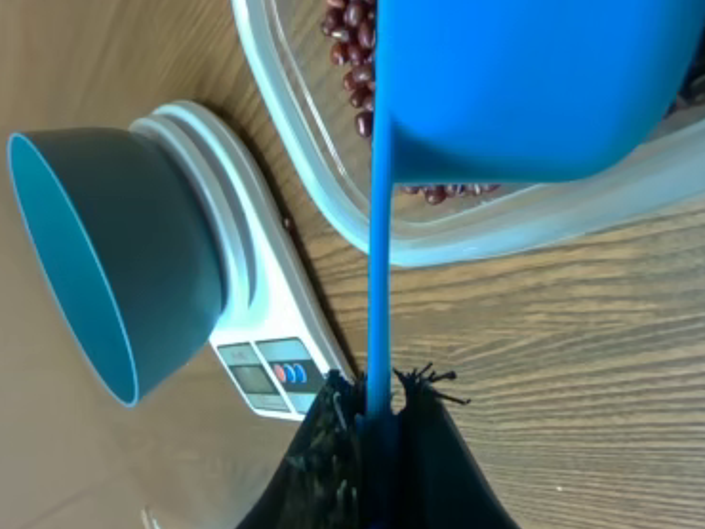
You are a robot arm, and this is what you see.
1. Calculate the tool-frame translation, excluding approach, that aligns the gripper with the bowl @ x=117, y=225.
left: 13.6 cm / down: 6.9 cm
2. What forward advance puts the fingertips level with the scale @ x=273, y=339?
around 23.2 cm
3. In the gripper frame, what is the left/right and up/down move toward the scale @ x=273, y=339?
left: 7.7 cm / down: 17.0 cm
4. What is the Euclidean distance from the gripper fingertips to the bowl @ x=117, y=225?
around 24.3 cm
